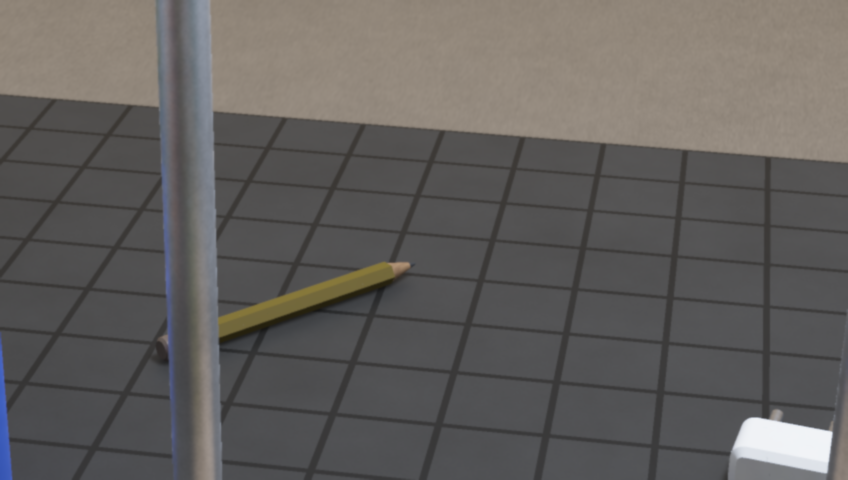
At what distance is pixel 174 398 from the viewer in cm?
53.1

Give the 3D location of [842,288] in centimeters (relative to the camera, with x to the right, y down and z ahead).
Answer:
(15.7, 1.8, 75.2)

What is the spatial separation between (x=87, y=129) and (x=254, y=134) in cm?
7.3

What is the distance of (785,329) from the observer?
0.722 meters

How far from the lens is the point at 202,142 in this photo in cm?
49.8

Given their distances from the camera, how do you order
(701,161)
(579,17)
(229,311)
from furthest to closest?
(579,17), (701,161), (229,311)

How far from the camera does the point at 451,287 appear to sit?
2.448 ft

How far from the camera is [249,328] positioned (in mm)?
707

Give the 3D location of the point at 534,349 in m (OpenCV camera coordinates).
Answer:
(0.039, 0.038, 0.705)

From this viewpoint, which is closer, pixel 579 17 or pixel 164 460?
pixel 164 460

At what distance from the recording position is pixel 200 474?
53.9 centimetres

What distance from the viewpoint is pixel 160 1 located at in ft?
1.583

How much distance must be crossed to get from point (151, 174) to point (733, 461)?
0.313 m

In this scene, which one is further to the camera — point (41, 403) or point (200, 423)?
point (41, 403)

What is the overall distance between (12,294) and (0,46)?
2.044 meters

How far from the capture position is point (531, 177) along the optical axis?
838 mm

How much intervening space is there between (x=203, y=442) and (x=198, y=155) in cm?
8.3

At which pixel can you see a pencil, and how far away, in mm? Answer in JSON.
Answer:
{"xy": [301, 302], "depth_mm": 719}
